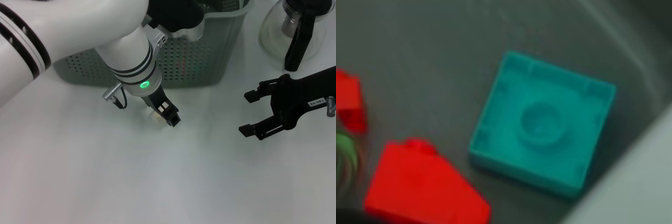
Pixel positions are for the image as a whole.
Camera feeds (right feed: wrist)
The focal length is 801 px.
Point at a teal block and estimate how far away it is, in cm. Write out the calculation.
Position in the image: (544, 123)
Endpoints: (520, 182), (560, 67)
Apparent size = sqrt((560 - 520)^2 + (182 - 67)^2) = 122 px
True size: about 3.4 cm
Distance = focal length * true size / apparent size = 801 * 3.4 / 122 = 22.3 cm
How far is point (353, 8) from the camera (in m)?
0.241
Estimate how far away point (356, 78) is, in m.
0.215
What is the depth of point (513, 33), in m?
0.236
